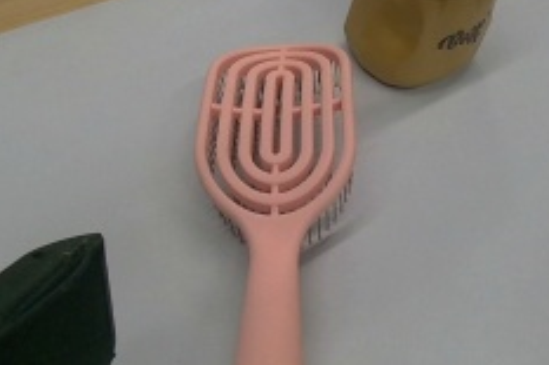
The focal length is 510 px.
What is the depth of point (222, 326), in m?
0.22
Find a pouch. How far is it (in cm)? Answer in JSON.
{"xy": [427, 10], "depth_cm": 26.2}
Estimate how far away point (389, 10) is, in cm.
27.2
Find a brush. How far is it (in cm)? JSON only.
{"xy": [279, 243], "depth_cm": 21.3}
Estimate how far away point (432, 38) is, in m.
0.27
